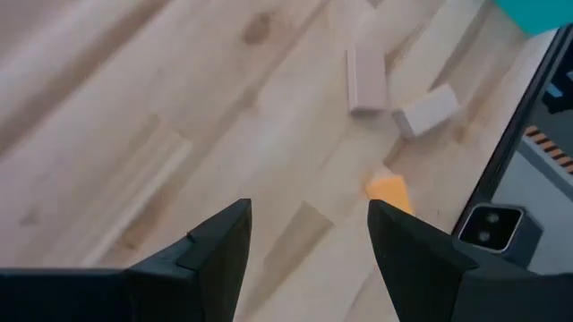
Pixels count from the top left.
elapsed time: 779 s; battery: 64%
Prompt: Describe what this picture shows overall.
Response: A robot's or hand-held gripper's two dark fingers reach in from the bottom edge over a light wooden surface. A few small blocks lie on the surface, one of them orange. Part of a dark-edged area with other items, including a teal one, shows along the right side.

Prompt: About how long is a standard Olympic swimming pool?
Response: 50 metres

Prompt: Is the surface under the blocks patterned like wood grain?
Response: Yes, the surface has a wood grain pattern.

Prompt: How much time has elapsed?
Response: 779 seconds

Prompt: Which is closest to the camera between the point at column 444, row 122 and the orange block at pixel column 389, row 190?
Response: Measured from the camera, the closer of the point at column 444, row 122 and the orange block at pixel column 389, row 190 is the orange block at pixel column 389, row 190.

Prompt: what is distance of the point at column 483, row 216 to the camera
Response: The point at column 483, row 216 has a depth from the camera of 25.2 cm.

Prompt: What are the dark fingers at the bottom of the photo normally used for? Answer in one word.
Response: Gripping

